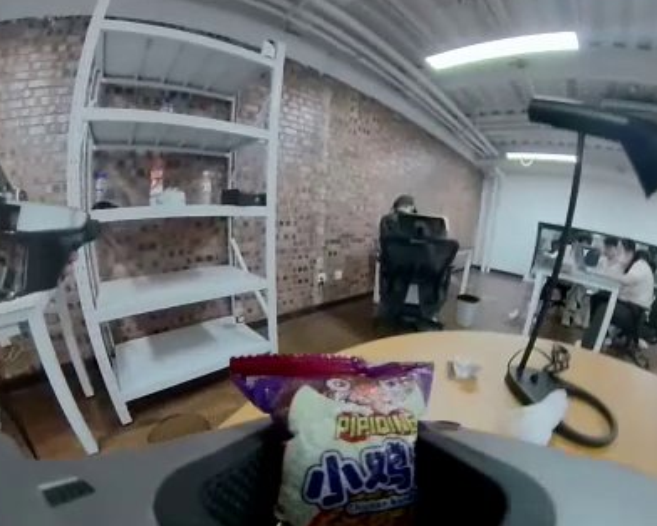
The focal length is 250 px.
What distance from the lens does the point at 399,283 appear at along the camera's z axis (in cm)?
185.9

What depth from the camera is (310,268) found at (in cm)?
255.4

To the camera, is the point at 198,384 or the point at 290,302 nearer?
the point at 198,384

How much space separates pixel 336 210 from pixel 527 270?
5169mm

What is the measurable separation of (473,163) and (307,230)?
15.718 ft

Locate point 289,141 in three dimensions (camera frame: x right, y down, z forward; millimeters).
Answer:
(-351, -1070, 2170)

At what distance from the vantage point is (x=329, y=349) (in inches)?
75.86

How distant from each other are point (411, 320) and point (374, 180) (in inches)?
71.92

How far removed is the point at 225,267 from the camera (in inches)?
73.33

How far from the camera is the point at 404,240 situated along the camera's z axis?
1.610 metres

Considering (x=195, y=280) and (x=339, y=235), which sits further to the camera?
(x=339, y=235)

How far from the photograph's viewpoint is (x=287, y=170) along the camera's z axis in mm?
2205

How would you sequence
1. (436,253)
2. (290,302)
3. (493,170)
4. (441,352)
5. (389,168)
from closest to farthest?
(441,352)
(436,253)
(290,302)
(389,168)
(493,170)

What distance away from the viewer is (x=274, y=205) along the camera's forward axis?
146.5cm

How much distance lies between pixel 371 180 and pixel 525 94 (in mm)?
2824

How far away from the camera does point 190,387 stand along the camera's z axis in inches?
52.41

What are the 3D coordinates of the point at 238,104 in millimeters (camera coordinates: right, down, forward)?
(-699, -1236, 1813)
